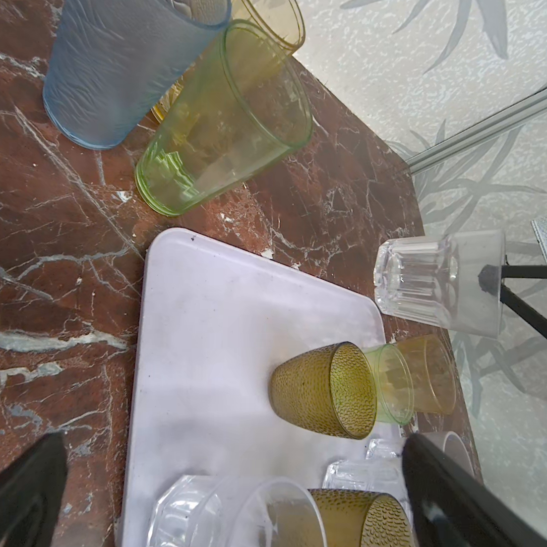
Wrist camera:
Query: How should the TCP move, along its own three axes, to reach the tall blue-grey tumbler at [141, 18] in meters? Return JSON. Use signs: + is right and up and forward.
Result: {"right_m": -0.049, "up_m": 0.116, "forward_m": 0.144}
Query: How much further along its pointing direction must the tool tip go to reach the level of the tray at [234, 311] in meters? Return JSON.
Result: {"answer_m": 0.208}
